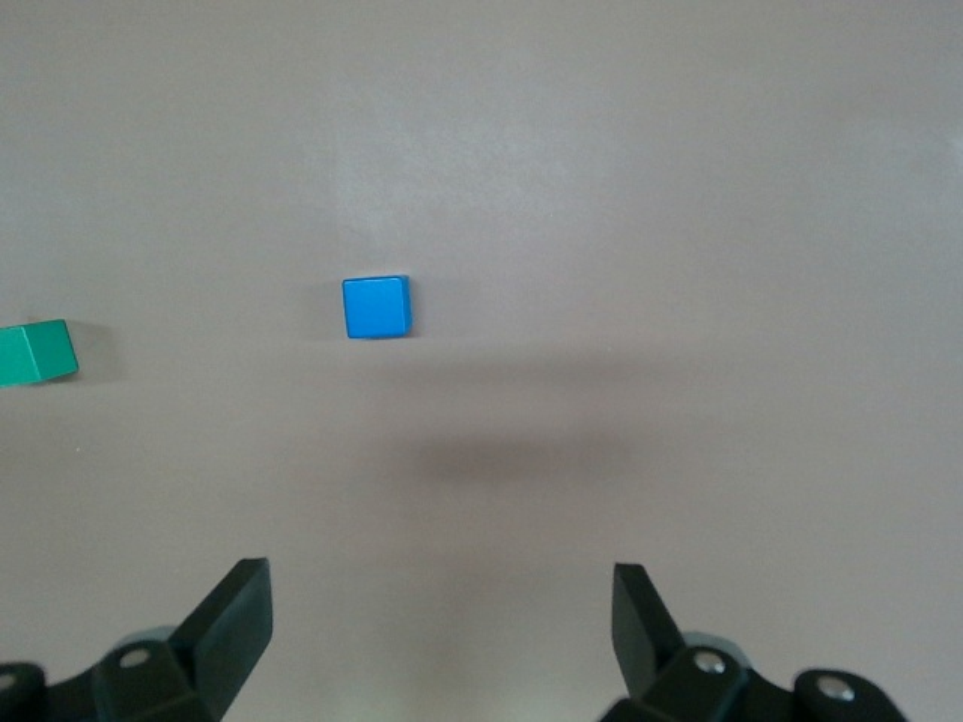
[request] Sliding the blue cube seen at (373, 309) straight sideways in the image until it meets the green cube seen at (38, 354), which direction would it travel: left or right?
[reply] left
[request] If the blue cube seen at (373, 309) were moved to the other side of the green cube seen at (38, 354), which way would it travel in the picture, right or left?
[reply] left
